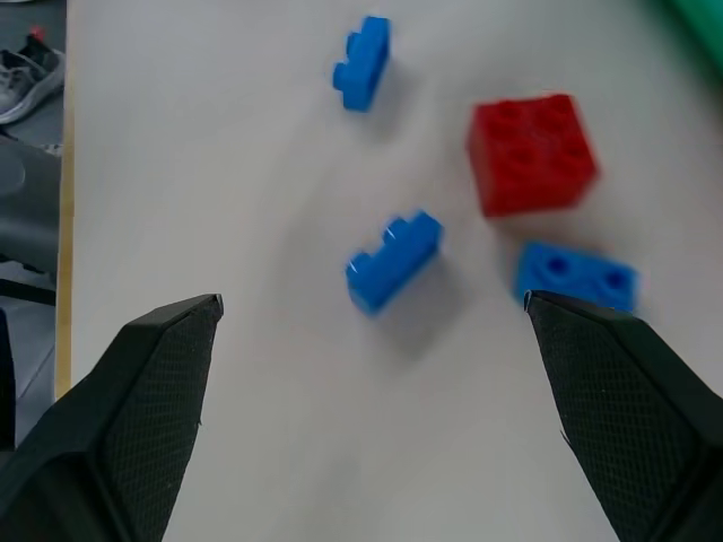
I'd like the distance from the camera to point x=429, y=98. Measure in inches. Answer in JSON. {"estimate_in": 7.0}
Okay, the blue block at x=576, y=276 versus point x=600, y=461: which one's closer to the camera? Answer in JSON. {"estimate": "point x=600, y=461"}
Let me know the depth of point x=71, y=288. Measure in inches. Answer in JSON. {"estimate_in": 6.4}
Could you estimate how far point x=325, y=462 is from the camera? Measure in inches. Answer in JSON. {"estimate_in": 5.1}
